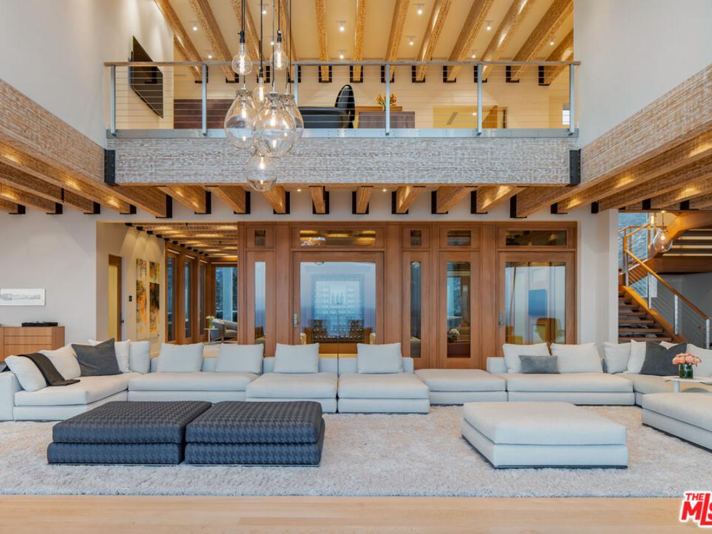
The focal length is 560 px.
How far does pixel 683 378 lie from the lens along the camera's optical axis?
6342 millimetres

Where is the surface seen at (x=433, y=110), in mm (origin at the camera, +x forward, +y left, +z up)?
(10703, -1460, 2979)

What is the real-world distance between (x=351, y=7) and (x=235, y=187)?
3274 millimetres

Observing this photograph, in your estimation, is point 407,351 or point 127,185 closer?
point 127,185

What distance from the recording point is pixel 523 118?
1089 cm

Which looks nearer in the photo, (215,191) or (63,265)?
(215,191)

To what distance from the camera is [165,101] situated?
947 cm

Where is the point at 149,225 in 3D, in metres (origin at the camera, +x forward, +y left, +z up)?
(11.51, 4.28, 0.86)

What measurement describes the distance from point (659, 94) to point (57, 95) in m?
5.97

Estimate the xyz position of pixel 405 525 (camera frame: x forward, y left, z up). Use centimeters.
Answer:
(348, -31, -160)

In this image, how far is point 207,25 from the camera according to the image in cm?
817

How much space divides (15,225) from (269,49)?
5365 millimetres

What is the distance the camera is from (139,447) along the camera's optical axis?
4.57m

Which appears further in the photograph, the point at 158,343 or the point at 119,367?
the point at 158,343

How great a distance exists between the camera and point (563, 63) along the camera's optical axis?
6.95m

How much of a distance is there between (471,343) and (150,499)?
680 cm

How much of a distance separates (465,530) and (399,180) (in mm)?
4370

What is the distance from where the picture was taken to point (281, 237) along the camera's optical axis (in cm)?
963

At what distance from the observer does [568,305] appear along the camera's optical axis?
9813 mm

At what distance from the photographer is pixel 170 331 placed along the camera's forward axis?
1428 centimetres

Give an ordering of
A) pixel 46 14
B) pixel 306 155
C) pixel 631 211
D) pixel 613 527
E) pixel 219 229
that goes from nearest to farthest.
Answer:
pixel 613 527
pixel 46 14
pixel 306 155
pixel 631 211
pixel 219 229

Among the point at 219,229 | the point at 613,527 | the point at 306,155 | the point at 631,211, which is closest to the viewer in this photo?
the point at 613,527

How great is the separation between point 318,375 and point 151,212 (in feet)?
12.5
